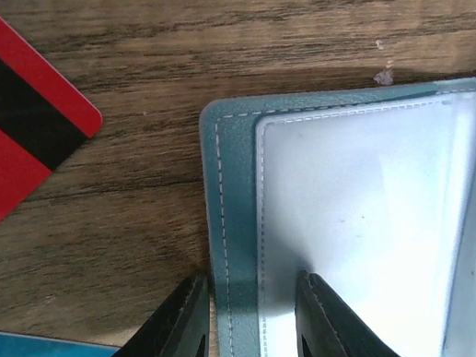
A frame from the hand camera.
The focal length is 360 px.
**Question:** Would a sideways shift to the camera's left take the gripper toward or away from the blue card @ (27,350)?
**Answer:** toward

**Question:** With pixel columns counted from the left edge, is the blue card @ (27,350)'s column minus the centre column negative or positive?
**Answer:** negative

